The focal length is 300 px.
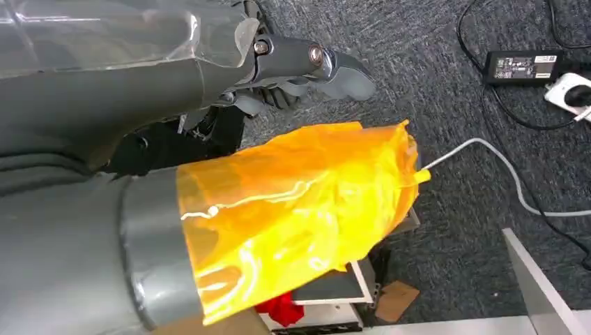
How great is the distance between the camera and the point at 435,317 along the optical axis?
2.540 feet

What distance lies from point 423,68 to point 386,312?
0.620m

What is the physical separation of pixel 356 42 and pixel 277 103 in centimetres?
19.6

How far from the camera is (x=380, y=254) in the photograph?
2.392 feet

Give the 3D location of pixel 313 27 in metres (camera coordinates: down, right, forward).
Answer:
(-0.261, 0.036, 0.557)

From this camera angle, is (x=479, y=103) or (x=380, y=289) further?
(x=380, y=289)

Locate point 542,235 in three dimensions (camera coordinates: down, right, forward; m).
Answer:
(0.133, 0.496, 0.599)

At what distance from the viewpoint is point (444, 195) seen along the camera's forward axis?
0.621 m

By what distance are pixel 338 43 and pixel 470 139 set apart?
0.302 meters

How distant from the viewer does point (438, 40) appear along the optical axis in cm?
51.1

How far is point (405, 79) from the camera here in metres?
0.551

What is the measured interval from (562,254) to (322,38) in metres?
0.642

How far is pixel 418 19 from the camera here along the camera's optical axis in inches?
19.96

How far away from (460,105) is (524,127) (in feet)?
0.376

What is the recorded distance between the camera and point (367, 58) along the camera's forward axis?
1.822 feet

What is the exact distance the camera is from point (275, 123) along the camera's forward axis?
66.2cm

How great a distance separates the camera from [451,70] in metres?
0.524

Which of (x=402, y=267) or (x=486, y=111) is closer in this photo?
(x=486, y=111)

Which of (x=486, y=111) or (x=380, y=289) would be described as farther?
(x=380, y=289)

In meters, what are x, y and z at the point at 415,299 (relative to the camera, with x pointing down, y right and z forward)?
(0.329, 0.305, 0.763)

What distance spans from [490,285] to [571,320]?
1.209ft
